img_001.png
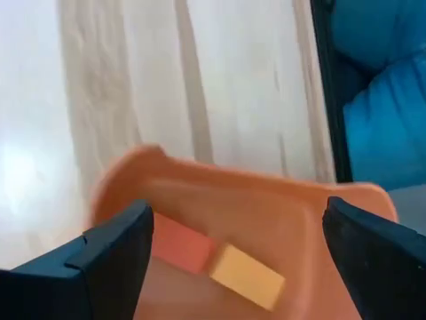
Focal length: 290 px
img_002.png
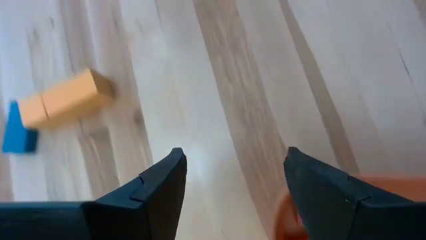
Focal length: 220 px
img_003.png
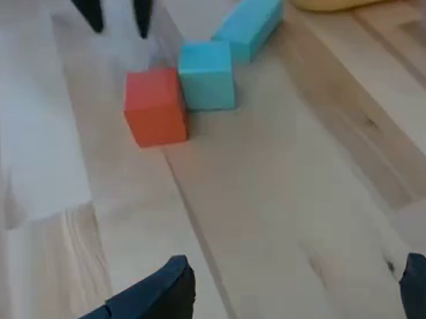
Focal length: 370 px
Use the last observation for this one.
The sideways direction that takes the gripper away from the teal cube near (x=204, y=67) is right.
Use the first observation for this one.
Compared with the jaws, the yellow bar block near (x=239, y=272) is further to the right in the image.
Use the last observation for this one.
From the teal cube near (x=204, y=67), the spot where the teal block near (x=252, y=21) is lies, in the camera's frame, 3 centimetres to the right, 5 centimetres up and 5 centimetres forward.
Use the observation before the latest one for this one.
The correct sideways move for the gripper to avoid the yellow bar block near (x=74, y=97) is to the right.
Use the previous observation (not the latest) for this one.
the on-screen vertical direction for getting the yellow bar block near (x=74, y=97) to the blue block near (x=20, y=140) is down
